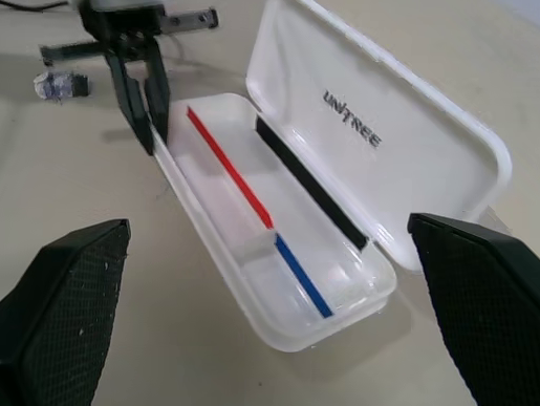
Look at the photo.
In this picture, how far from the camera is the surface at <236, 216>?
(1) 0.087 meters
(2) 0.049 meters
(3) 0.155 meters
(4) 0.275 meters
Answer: (4) 0.275 meters
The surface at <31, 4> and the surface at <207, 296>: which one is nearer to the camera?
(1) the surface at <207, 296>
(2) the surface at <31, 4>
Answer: (1) the surface at <207, 296>
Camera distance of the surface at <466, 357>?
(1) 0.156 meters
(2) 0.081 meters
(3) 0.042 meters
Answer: (2) 0.081 meters
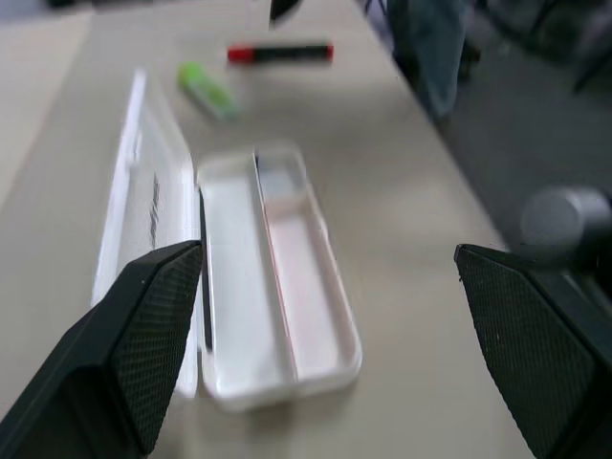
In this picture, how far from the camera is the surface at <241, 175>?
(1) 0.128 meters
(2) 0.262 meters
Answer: (2) 0.262 meters
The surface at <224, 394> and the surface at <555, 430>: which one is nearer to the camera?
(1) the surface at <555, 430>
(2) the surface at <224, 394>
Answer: (1) the surface at <555, 430>
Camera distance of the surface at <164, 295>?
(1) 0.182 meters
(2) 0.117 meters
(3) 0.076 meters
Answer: (3) 0.076 meters
